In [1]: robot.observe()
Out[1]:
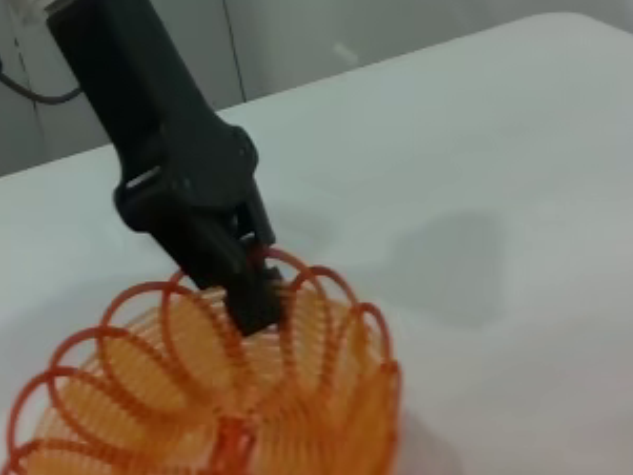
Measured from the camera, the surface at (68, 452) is 0.496 meters away.
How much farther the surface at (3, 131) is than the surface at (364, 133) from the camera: 1.333 meters.
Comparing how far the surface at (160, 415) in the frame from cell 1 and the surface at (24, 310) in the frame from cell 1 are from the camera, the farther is the surface at (24, 310) in the frame from cell 1.
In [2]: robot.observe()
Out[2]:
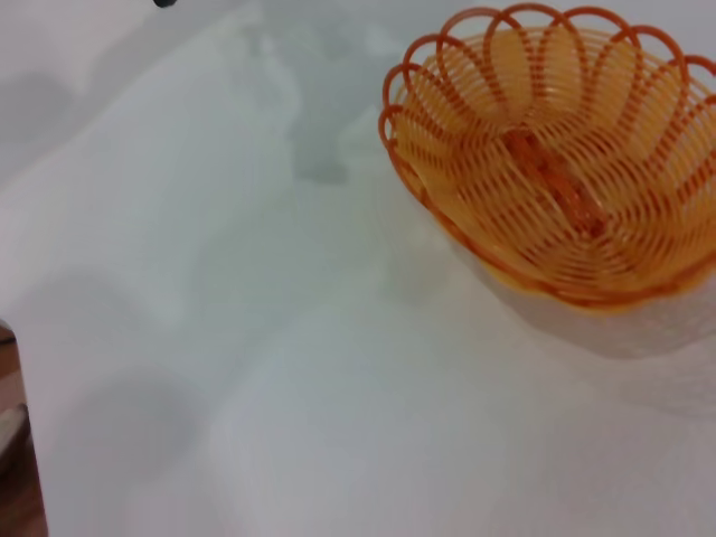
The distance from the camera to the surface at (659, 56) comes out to 0.394 meters.
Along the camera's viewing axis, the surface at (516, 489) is 0.260 meters out.
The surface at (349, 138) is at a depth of 0.410 meters.
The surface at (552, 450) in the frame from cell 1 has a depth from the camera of 0.513 meters.
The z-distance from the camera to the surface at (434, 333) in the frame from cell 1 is 0.593 meters.
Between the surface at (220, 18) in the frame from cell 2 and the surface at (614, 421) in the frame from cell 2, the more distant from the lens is the surface at (220, 18) in the frame from cell 2.
